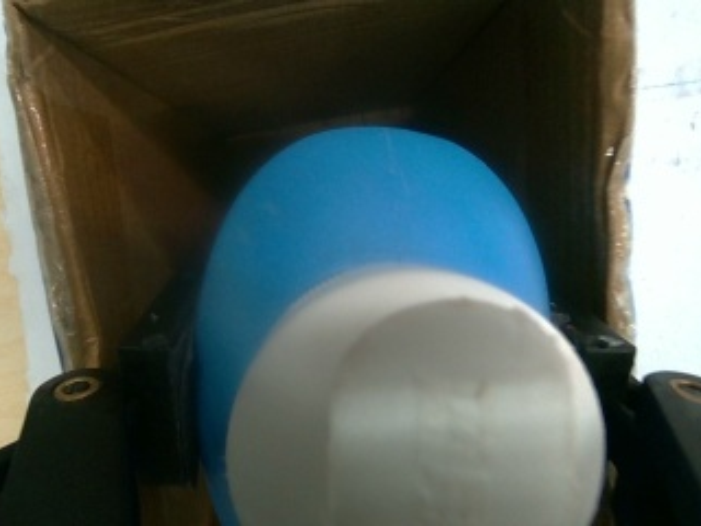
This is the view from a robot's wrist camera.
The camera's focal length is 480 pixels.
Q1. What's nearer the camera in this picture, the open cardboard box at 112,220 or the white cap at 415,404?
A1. The closer one is the white cap.

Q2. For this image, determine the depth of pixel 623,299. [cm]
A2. Approximately 8.1 cm.

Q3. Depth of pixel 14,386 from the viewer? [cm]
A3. It's roughly 26.2 cm from the lens.

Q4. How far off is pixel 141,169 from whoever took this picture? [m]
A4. The camera is 0.115 m from pixel 141,169.

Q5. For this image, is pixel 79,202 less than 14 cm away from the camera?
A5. Yes.

